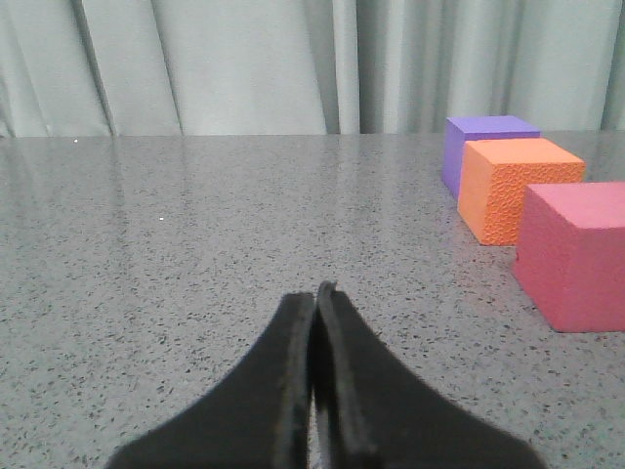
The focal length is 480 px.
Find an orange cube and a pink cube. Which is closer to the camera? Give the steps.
Orange cube: at (498, 166), depth ≈ 31.4 cm
Pink cube: at (569, 266), depth ≈ 23.1 cm
Comparison: 23.1 < 31.4
Answer: pink cube
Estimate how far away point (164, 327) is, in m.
0.259
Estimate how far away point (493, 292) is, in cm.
28.0
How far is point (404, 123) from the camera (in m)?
0.651
